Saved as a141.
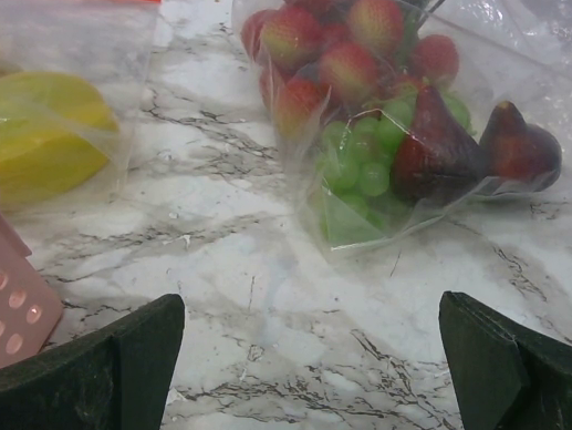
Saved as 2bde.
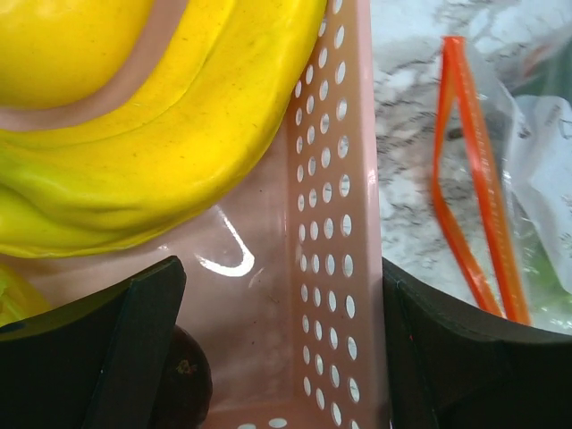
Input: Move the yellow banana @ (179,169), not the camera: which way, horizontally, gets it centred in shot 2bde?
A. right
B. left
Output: A
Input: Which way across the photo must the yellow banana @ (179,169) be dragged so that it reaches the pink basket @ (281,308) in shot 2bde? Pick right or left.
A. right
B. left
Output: A
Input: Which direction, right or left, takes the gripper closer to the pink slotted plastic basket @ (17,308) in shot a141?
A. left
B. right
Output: A
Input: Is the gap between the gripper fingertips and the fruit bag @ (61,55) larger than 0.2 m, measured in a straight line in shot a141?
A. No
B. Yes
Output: B
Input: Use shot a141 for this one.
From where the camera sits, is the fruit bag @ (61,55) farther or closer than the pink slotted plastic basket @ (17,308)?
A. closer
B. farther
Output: B
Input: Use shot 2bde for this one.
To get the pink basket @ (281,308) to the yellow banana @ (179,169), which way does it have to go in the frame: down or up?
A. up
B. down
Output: A
